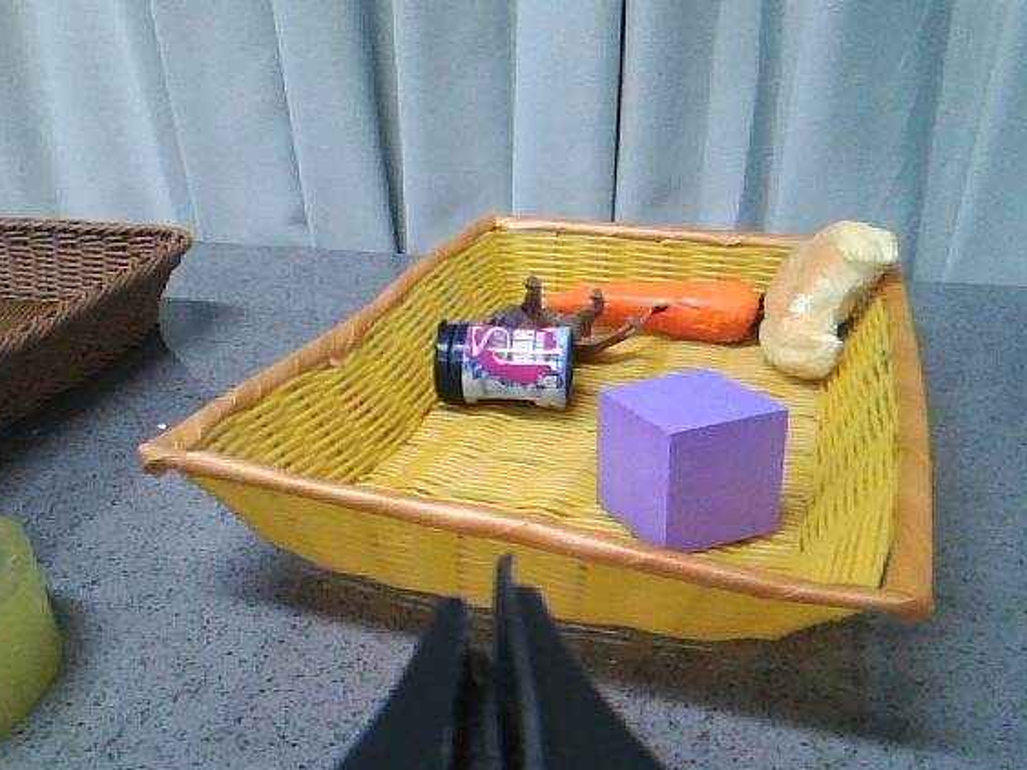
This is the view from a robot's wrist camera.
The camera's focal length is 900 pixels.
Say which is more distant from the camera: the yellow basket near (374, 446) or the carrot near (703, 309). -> The carrot
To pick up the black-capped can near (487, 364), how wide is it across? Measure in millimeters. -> 42 mm
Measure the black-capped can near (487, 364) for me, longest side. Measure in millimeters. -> 78 mm
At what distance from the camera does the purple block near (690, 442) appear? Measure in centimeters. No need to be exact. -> 37 cm
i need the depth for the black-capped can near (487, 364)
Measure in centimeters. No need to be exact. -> 51 cm
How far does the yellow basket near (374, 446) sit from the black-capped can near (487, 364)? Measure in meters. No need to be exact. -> 0.08 m
